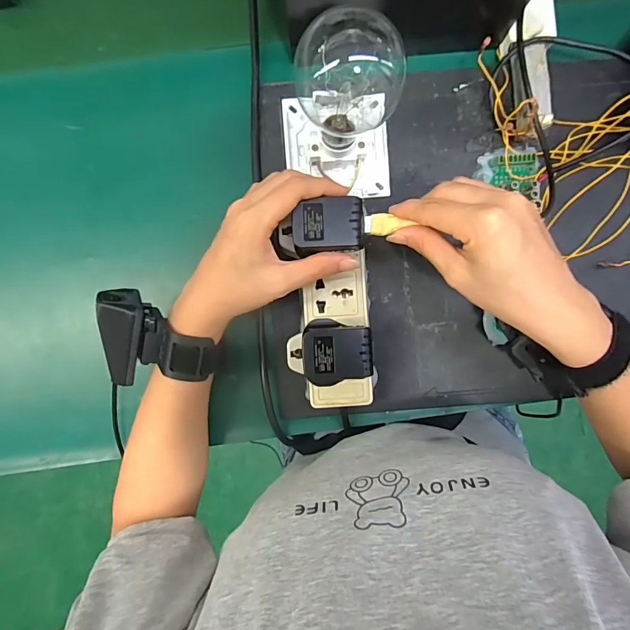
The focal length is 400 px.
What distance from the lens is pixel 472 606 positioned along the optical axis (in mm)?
192

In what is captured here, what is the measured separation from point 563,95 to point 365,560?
40.1 centimetres

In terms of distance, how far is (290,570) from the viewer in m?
0.23

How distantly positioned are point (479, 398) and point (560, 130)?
0.24 meters

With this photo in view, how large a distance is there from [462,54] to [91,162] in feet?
1.10

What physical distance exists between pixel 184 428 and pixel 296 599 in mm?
148

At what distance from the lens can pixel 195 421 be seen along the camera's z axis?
0.32 meters

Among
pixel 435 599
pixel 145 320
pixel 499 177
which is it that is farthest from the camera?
pixel 499 177

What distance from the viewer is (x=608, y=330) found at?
246mm

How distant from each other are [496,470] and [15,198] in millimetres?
435

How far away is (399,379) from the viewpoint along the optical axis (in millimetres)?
356

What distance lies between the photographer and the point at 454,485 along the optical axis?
0.25 meters

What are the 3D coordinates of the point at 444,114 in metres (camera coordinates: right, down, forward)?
(0.113, -0.175, 0.357)

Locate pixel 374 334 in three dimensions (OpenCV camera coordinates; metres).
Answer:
(0.053, 0.017, 0.358)

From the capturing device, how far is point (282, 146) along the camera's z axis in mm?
357

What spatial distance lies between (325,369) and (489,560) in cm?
14.1

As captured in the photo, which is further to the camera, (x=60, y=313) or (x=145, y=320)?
(x=60, y=313)

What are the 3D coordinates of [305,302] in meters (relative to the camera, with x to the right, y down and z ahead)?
(-0.008, -0.010, 0.329)

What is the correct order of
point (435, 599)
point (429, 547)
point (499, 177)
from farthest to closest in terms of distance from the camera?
point (499, 177) > point (429, 547) > point (435, 599)

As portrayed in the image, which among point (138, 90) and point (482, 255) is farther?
point (138, 90)

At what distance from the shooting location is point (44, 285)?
36.1 cm

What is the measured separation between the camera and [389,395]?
0.35 m
